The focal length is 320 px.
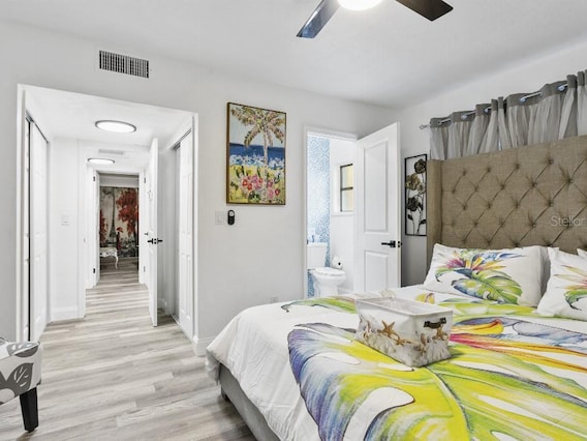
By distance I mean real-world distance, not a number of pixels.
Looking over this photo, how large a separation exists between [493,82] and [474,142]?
1.82ft

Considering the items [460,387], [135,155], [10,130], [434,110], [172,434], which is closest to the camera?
[460,387]

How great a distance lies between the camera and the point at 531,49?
243cm

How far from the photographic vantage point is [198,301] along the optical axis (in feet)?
8.91

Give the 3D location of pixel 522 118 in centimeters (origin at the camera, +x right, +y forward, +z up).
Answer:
(174, 255, 78)

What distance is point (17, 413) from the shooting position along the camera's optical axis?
5.97ft

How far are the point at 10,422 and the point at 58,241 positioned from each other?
2.39 meters

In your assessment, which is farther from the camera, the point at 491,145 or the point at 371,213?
the point at 371,213

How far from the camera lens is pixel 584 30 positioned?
7.22 feet

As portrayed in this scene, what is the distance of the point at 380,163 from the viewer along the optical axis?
3.23 meters

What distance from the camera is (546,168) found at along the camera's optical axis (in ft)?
7.65

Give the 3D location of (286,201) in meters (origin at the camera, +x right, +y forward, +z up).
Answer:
(-0.07, 3.11, 0.18)

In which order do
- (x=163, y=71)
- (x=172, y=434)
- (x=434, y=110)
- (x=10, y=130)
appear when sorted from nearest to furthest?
(x=172, y=434) < (x=10, y=130) < (x=163, y=71) < (x=434, y=110)

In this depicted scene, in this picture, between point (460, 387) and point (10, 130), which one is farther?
point (10, 130)

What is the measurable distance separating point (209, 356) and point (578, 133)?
281 centimetres

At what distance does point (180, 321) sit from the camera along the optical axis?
135 inches

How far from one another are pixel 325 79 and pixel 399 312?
2.39 meters

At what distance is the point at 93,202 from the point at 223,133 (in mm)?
3886

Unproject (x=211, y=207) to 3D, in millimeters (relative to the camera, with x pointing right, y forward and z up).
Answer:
(-709, 2761, 111)

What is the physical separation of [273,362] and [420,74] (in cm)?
265

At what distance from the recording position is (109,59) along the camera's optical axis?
91.7 inches

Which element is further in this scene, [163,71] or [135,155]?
[135,155]

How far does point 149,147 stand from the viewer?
14.2 ft
